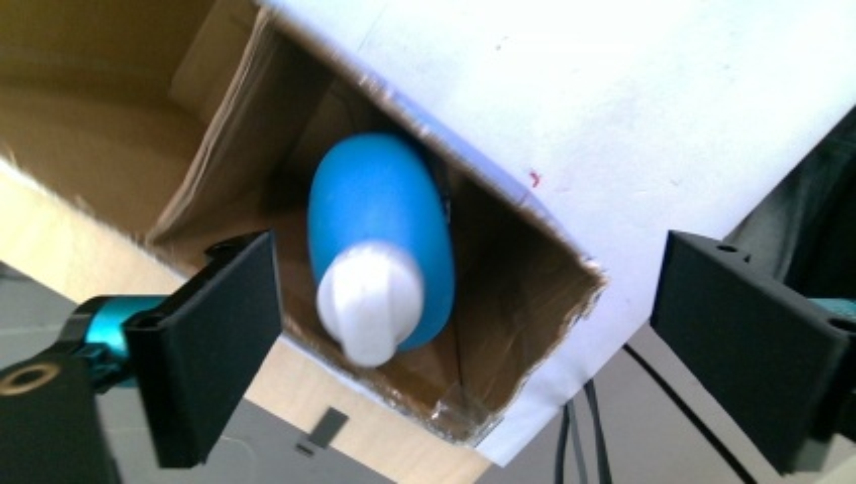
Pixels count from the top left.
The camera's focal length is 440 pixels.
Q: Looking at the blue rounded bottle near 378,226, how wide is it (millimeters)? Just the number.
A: 51
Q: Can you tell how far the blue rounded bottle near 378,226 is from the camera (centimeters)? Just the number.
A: 14.9
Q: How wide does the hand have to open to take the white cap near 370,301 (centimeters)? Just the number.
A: 3.5
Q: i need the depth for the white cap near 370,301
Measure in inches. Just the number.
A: 5.1
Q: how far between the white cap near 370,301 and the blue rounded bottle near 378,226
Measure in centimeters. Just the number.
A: 2.9
